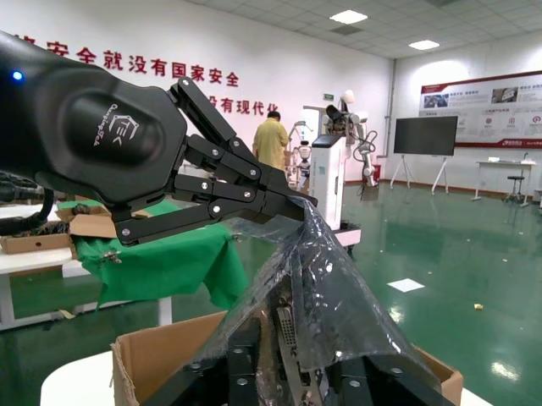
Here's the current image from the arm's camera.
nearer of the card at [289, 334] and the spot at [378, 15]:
The card at [289, 334].
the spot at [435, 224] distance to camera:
4.51 m.
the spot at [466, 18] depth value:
5.57 m.
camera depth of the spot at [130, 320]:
2.02 m.
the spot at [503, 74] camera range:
6.13 m.
